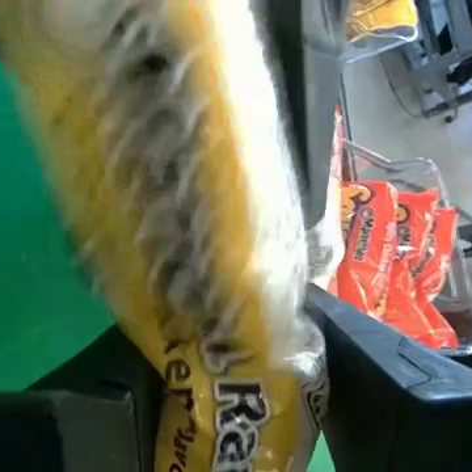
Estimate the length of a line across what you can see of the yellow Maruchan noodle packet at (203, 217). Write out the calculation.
Actual size: about 3.8 cm
Edge pixels: (81, 254), (297, 189)
Size in the image = sqrt((297 - 81)^2 + (254 - 189)^2) = 226 px
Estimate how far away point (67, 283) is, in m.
0.241
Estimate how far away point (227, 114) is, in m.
0.061
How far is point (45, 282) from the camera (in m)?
0.233
